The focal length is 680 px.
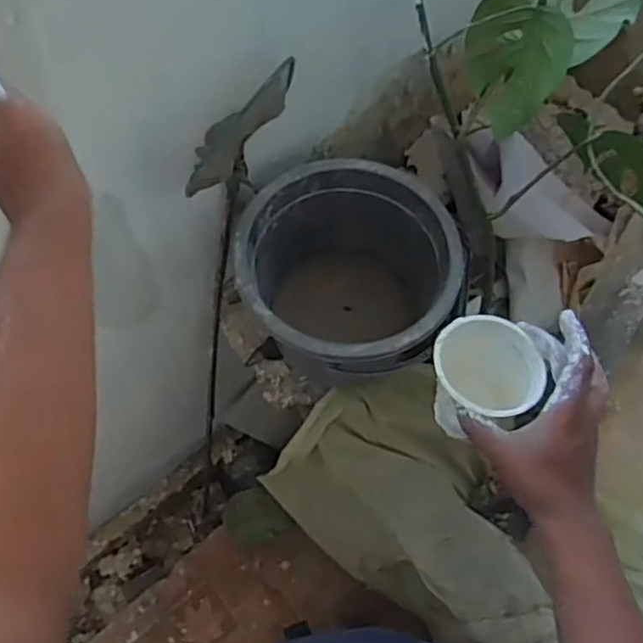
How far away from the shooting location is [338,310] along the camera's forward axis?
108.9 cm

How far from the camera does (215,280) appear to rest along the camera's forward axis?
107.2 cm

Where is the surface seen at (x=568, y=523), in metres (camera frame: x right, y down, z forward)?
(0.181, 0.145, 0.495)

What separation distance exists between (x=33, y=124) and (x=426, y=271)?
0.771m

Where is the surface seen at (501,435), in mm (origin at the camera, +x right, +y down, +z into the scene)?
(140, 86, 521)

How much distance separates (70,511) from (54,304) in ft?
0.384

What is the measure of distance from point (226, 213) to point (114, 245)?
0.548 ft

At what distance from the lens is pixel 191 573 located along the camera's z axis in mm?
1495

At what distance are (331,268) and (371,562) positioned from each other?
0.493m

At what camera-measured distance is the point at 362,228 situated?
3.482 feet

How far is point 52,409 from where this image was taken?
391mm

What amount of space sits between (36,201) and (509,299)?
32.56 inches

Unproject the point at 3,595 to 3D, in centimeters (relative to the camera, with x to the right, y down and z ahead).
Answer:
(-15.3, 13.1, 34.7)

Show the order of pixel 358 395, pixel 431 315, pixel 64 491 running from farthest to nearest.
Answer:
pixel 358 395
pixel 431 315
pixel 64 491

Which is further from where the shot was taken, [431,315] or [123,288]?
[123,288]

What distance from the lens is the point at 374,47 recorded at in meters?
0.914

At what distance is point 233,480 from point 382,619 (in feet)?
1.620

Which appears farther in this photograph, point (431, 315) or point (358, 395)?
point (358, 395)

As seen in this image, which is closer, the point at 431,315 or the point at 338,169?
the point at 431,315

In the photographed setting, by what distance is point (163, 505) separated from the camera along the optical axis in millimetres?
1645

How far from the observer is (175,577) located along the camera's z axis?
1.496 metres

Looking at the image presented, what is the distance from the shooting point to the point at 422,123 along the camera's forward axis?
118.2 cm

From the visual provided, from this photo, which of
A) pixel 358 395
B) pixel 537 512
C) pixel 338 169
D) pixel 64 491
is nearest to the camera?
pixel 64 491
